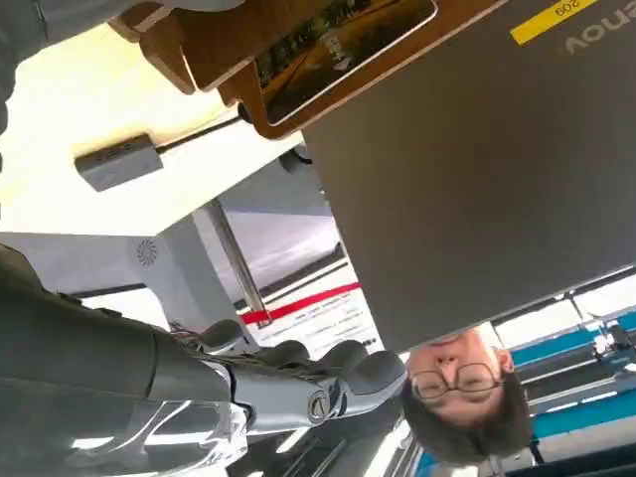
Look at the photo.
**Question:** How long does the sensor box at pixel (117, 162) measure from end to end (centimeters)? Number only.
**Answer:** 6.9

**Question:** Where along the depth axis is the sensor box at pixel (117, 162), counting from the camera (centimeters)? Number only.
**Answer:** 39.1

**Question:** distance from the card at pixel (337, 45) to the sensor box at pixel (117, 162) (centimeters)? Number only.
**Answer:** 31.1

